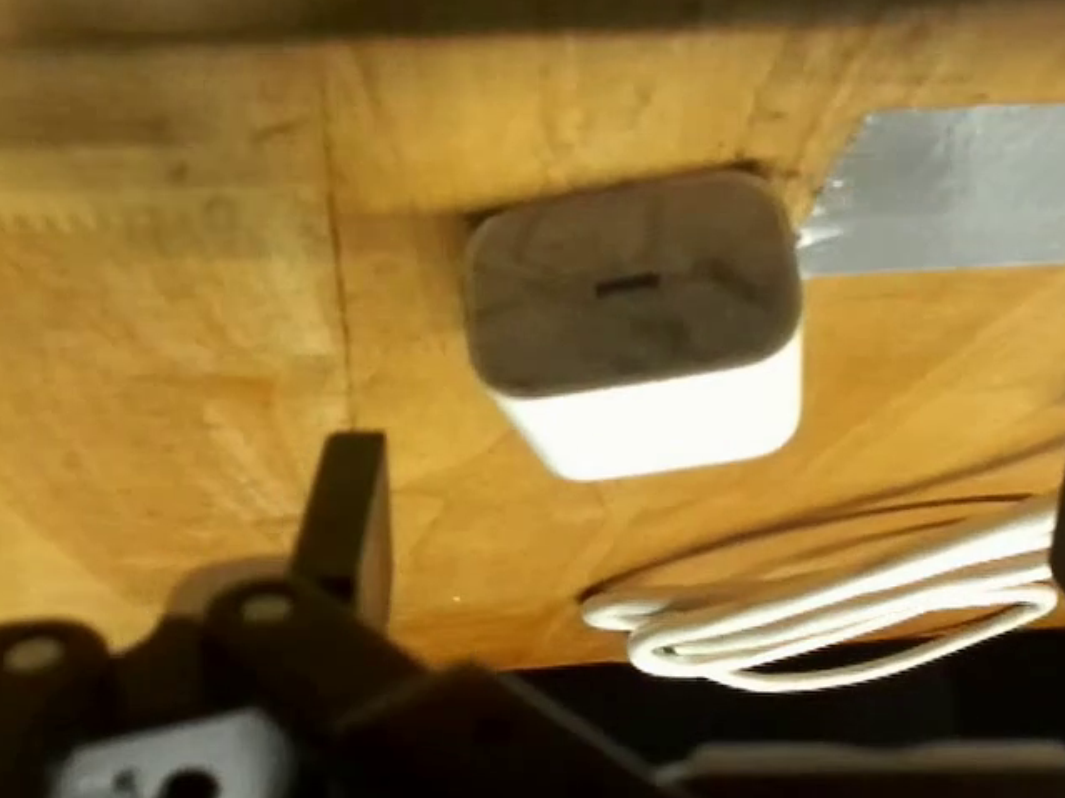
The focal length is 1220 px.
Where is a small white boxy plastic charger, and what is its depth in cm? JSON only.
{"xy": [630, 282], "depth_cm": 14.8}
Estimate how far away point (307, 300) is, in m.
0.179
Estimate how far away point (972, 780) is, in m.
0.093
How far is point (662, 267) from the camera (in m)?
0.148
